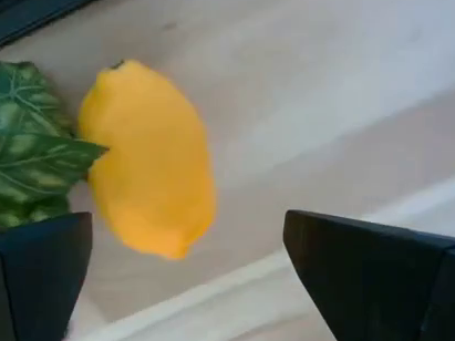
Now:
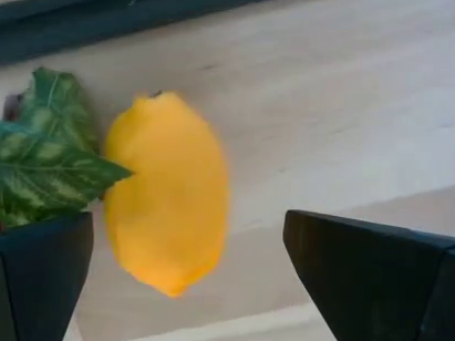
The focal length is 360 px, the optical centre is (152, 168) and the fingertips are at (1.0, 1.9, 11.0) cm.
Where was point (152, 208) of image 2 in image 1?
[138, 179]
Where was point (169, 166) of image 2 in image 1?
[146, 133]
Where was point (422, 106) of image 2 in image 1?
[388, 21]
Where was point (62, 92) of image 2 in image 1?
[24, 82]
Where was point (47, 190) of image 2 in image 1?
[28, 184]
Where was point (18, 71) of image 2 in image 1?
out of view
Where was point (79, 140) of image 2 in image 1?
[50, 126]
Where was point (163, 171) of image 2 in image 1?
[138, 139]
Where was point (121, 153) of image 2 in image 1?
[95, 131]
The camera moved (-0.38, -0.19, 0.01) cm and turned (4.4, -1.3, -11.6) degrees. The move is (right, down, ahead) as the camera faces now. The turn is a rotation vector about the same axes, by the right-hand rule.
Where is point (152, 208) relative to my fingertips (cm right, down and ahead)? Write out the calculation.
Match in image 1: (138, 179)
Lens distortion: small
With the camera's turn undone = (138, 179) rotated by (-4.4, 1.3, 11.6) degrees = (141, 204)
Shift in x = 141 - 152 = -11 px
Pixels from centre = 141 - 152 = -11 px
Depth = (focal length * move right - pixels from centre * move ahead) / shift = (360 * (-0.38) - (-11) * 0.01) / (-11) = (-136.8 - (-0.11)) / (-11) = -136.69 / (-11) = 12.4 cm
Right of the camera = (x - centre x) * depth / focal length = (152 - 152) * 12.4 / 360 = 0.0 cm
Down from the camera = (y - centre y) * depth / focal length = (208 - 168) * 12.4 / 360 = 1.4 cm
From the fingertips = (right, down, depth) - fingertips = (0.0, 1.4, 12.4) - (1.0, 1.9, 11.0) = (-1.0, -0.5, 1.4) cm
Is that point where the fingertips would close? no
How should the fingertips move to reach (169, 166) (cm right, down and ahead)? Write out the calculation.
Match in image 1: (146, 133)
Lens distortion: small, but the shift is too small to rely on once the turn is undone
Estimated depth: about 12.3 cm
Right of the camera = (x - centre x) * depth / focal length = (169 - 152) * 12.3 / 360 = 0.6 cm
Down from the camera = (y - centre y) * depth / focal length = (166 - 168) * 12.3 / 360 = -0.1 cm
From the fingertips = (right, down, depth) - fingertips = (0.6, -0.1, 12.3) - (1.0, 1.9, 11.0) = (-0.4, -2.0, 1.3) cm
Is that point where the fingertips would close? no
